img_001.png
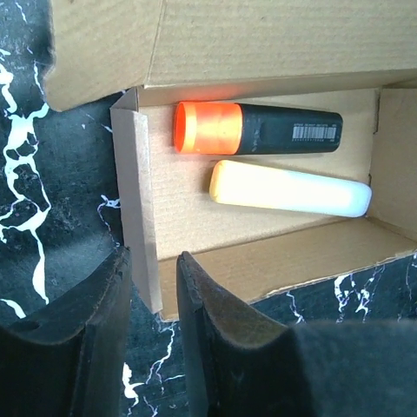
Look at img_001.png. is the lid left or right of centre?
left
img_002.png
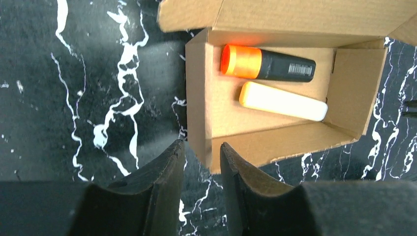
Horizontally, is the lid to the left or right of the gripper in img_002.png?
right
